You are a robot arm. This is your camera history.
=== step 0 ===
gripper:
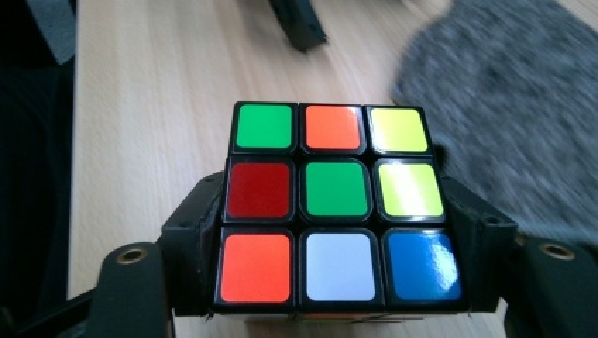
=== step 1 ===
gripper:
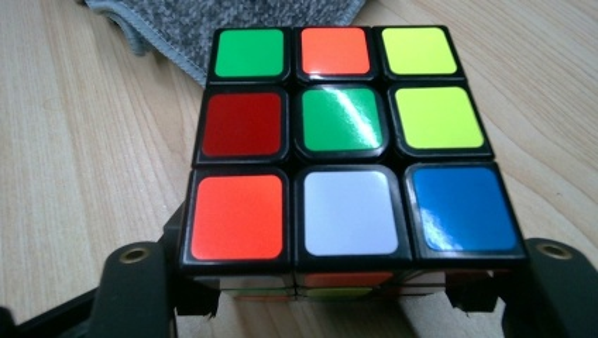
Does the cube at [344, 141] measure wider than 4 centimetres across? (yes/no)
no
